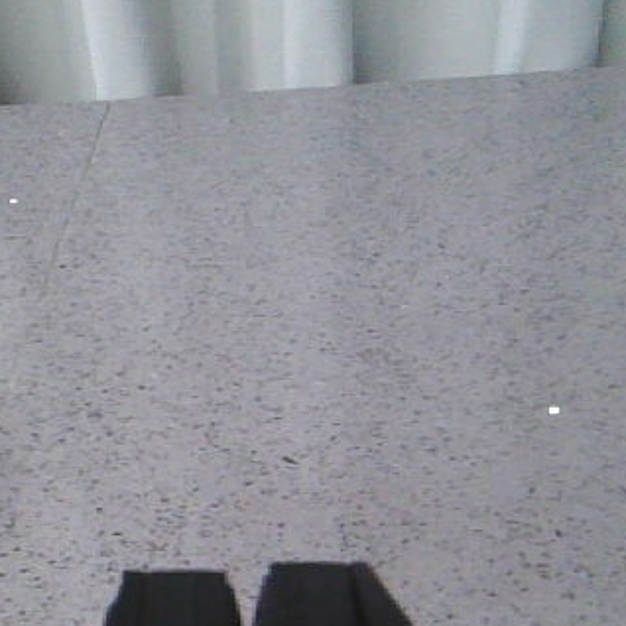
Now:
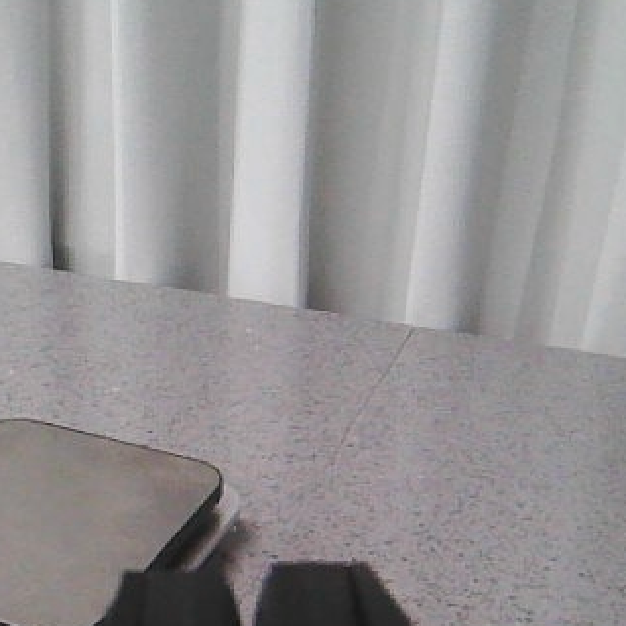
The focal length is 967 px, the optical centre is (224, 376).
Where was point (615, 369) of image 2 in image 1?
[323, 102]
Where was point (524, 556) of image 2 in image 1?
[264, 346]
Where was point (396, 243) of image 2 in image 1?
[64, 5]
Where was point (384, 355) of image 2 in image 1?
[82, 144]
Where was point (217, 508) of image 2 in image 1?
out of view
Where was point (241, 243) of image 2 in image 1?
out of view
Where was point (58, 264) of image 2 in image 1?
out of view
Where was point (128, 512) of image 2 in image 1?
out of view
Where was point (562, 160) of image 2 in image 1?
out of view
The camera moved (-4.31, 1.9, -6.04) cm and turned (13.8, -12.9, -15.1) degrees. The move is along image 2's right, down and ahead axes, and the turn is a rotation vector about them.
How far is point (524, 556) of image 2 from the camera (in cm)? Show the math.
Match in image 1: (264, 346)
Lens distortion: small
Without the rotation = (264, 346) rotated by (-13.8, 12.9, 15.1) degrees = (465, 626)
Disparity in y = 626 - 556 = 70 px
Pixels from centre = 626 - 376 = 250 px
Depth = (focal length * move down - pixels from centre * move ahead) / disparity = (967 * 1.9 - 250 * (-6.04)) / 70 = (1837.3 - (-1510)) / 70 = 3347.3 / 70 = 47.8 cm
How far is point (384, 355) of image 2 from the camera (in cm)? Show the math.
Match in image 1: (82, 144)
Lens distortion: small
Without the rotation = (82, 144) rotated by (-13.8, 12.9, 15.1) degrees = (333, 380)
Disparity in x = 333 - 384 = -51 px
Pixels from centre = 333 - 224 = 109 px
Depth = (focal length * move right - pixels from centre * move ahead) / disparity = (967 * (-4.31) - 109 * (-6.04)) / (-51) = (-4167.77 - (-658.36)) / (-51) = -3509.41 / (-51) = 68.8 cm
